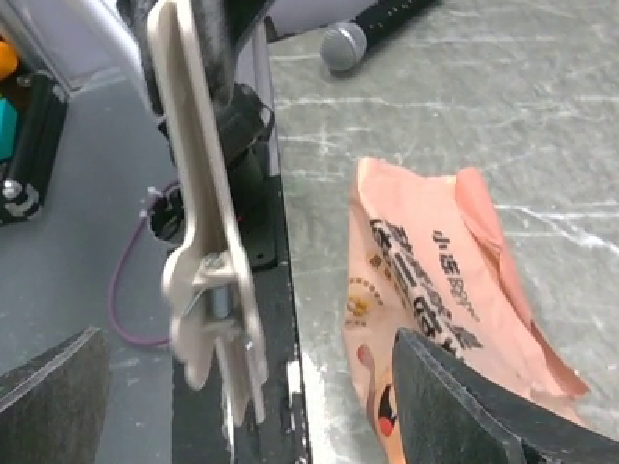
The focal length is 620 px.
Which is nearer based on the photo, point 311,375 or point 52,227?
point 311,375

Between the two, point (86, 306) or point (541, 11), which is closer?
point (86, 306)

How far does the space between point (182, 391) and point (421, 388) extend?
447mm

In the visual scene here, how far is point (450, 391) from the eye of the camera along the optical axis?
104 millimetres

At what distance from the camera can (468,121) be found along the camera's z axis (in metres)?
0.650

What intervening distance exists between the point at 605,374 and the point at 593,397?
0.071 ft

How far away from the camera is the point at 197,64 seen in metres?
0.139

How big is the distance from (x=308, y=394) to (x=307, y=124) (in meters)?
0.321

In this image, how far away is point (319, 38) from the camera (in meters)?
0.789

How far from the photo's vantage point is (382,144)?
65.8 cm

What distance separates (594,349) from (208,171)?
440mm

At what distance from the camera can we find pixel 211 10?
5.82 inches

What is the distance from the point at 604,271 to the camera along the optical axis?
519mm

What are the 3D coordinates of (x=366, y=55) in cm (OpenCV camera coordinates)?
(6.7, -20.9, 74.8)

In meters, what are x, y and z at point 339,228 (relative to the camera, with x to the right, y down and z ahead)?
(0.029, -0.002, 0.607)

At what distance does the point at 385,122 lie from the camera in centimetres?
67.7

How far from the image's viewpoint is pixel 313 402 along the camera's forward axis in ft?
1.666

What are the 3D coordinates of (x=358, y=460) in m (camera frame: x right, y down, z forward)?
(0.038, 0.178, 0.472)

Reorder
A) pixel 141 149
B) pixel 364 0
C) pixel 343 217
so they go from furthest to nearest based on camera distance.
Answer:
1. pixel 364 0
2. pixel 141 149
3. pixel 343 217

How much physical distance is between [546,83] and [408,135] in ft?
0.488

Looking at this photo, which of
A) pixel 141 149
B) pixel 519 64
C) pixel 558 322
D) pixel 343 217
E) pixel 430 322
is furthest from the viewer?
pixel 141 149

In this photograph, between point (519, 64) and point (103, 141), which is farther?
point (103, 141)

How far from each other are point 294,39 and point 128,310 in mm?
410
